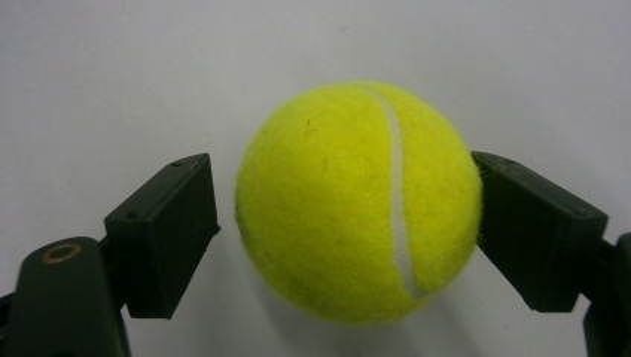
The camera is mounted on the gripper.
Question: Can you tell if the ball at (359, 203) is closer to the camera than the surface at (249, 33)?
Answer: Yes.

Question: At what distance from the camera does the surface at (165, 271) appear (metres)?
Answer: 0.071 m.

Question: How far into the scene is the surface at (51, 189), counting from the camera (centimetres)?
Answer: 13.1 cm.

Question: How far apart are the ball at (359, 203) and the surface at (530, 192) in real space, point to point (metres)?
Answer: 0.040 m.

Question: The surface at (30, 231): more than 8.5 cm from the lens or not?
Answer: Yes.

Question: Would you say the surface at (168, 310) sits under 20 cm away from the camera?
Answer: Yes.

